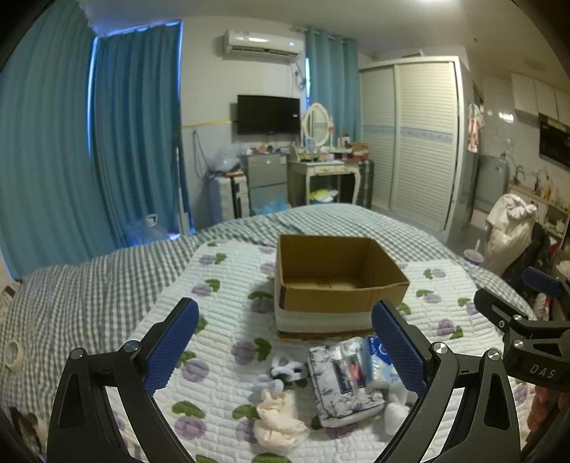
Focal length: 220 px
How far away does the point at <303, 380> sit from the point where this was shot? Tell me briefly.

That's 0.28 metres.

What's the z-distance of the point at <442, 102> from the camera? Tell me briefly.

The point at <442, 102> sits about 1.45 metres away.

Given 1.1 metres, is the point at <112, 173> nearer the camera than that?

Nope.

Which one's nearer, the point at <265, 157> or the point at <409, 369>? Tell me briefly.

The point at <409, 369> sits closer.

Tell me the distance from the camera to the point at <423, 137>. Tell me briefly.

The depth is 1.84 metres.

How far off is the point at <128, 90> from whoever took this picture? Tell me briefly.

Approximately 1.32 metres.

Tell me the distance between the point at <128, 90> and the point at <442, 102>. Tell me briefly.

That's roughly 3.07 metres.

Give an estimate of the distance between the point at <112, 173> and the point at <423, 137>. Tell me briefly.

That's roughly 3.18 metres.

